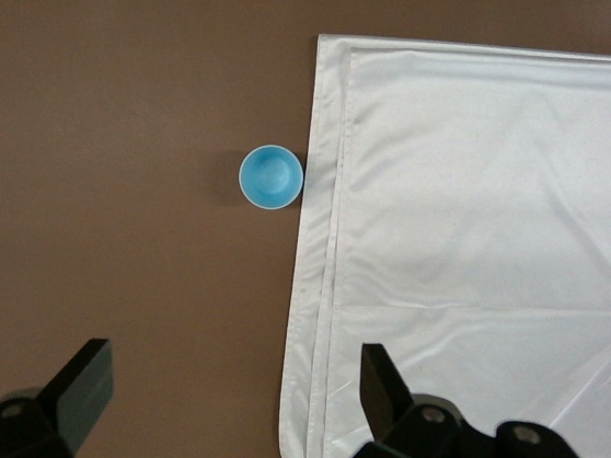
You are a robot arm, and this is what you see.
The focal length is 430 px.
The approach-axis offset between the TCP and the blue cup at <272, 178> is 0.43 m.
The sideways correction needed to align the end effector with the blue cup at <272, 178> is 0.02 m to the right.
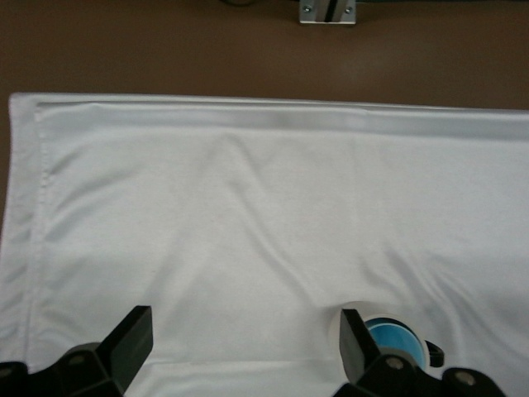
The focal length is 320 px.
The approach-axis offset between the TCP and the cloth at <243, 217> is 0.27 m.
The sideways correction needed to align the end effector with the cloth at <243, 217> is 0.02 m to the left.
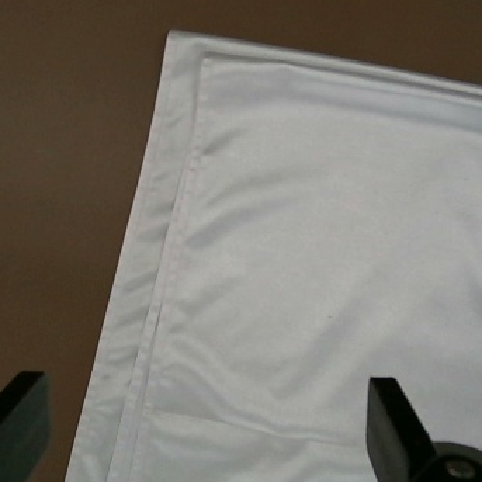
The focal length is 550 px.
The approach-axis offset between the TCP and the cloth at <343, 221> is 0.36 m.
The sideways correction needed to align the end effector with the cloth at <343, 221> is 0.11 m to the right.
